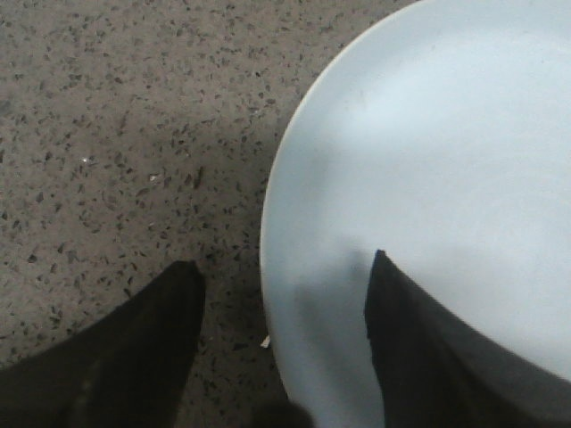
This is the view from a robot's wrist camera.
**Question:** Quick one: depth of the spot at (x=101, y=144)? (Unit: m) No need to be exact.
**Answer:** 0.15 m.

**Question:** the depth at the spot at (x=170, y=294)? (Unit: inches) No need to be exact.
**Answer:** 4 in.

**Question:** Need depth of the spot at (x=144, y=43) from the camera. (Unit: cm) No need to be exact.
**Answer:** 17 cm.

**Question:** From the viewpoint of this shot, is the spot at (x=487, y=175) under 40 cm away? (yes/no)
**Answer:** Yes.

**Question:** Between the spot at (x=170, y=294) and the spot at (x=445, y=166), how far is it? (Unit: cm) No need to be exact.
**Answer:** 10 cm.

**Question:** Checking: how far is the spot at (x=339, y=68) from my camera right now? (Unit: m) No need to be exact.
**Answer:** 0.14 m.

